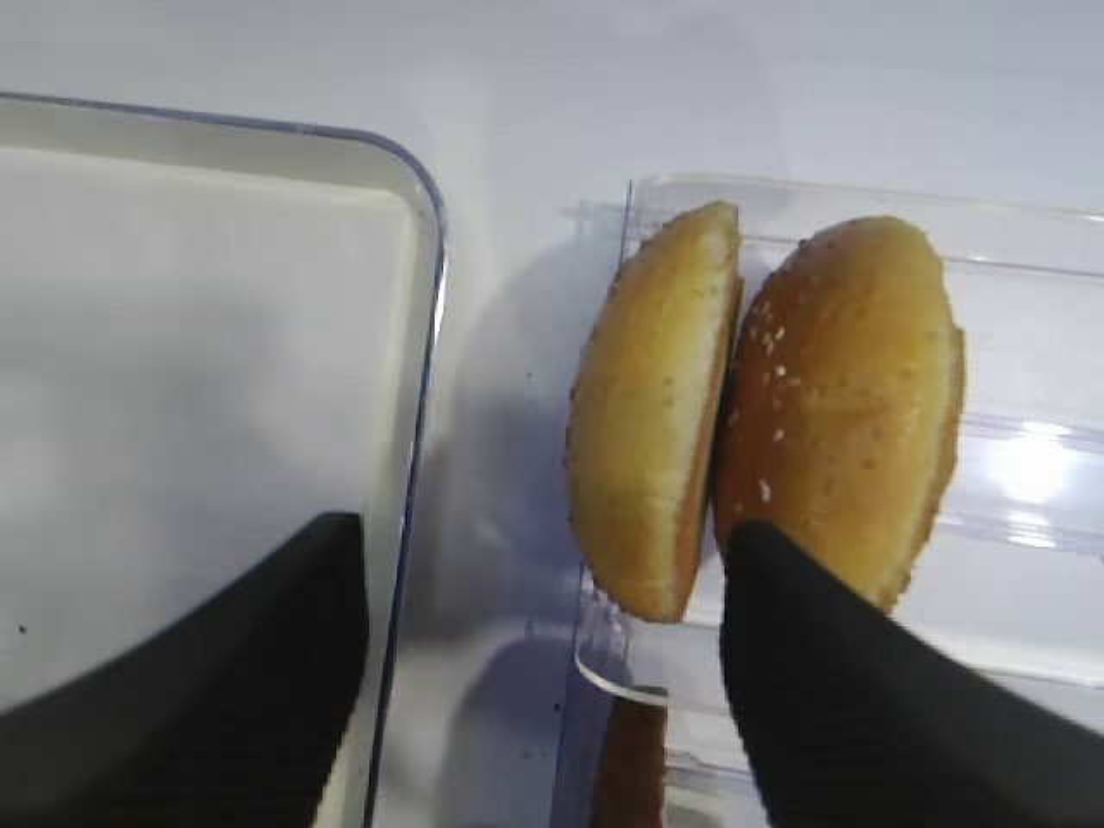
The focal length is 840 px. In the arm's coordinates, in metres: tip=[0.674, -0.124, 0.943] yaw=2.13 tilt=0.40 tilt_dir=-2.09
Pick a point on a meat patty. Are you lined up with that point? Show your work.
Meat patty: at (633, 761)
Where the gripper would land: (594, 511)
Gap right in the image ≈ 0.006 m
Gap up in the image ≈ -0.056 m
Image right, in the arm's axes = (cos(yaw), sin(yaw)) = (cos(2.13), sin(2.13)) = (-0.531, 0.848)
Image up, in the arm's axes = (-sin(yaw), cos(yaw)) = (-0.848, -0.531)
Move = gap right × image right + gap up × image up = 0.006 × (-0.531, 0.848) + (-0.056) × (-0.848, -0.531) = (0.044, 0.035) m
Target = tip + move = (0.674, -0.124) + (0.044, 0.035) = (0.718, -0.089) m
Length of the move = √(0.044² + 0.035²) = 0.056 m
Lined up (within 0.02 m)? 0.056 ≥ 0.02, so no
